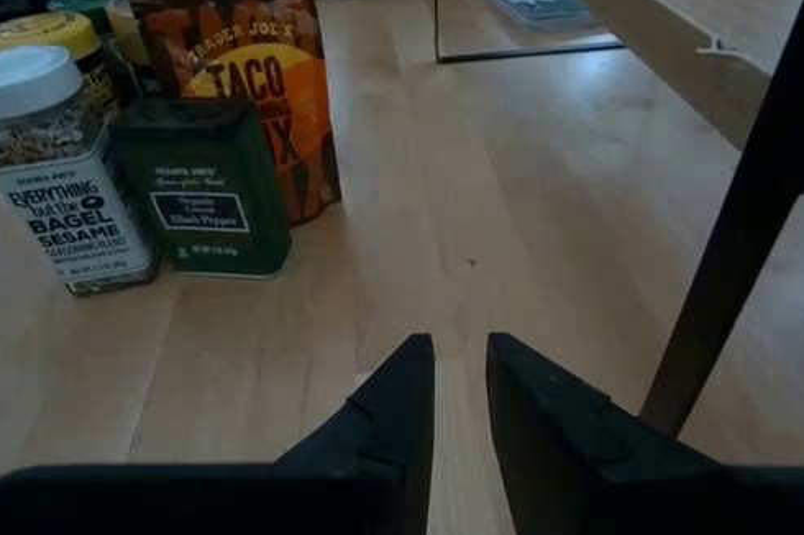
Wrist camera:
Prompt: How does the arm need to move the fingertips, in the gripper frame, to reach the black shelf leg at (x=749, y=214)?
Options: left by 37 mm, down by 36 mm, back by 24 mm | right by 37 mm, down by 36 mm, back by 24 mm | right by 37 mm, up by 36 mm, back by 24 mm | left by 37 mm, up by 36 mm, back by 24 mm
Response: right by 37 mm, up by 36 mm, back by 24 mm

